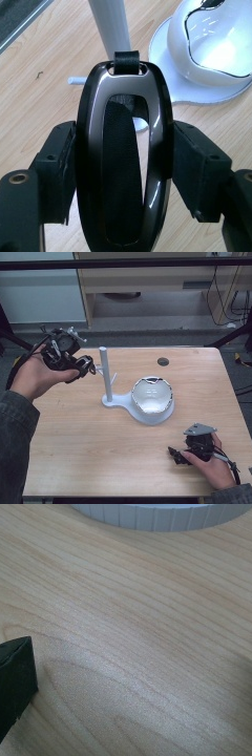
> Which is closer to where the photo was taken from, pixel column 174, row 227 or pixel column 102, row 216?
pixel column 102, row 216
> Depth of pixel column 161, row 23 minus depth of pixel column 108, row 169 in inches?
12.0 inches
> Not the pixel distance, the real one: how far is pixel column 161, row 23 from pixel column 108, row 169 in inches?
14.5 inches
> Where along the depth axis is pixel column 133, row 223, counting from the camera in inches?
3.9 inches
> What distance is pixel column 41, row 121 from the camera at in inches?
15.1 inches
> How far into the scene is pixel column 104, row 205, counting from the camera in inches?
3.8 inches
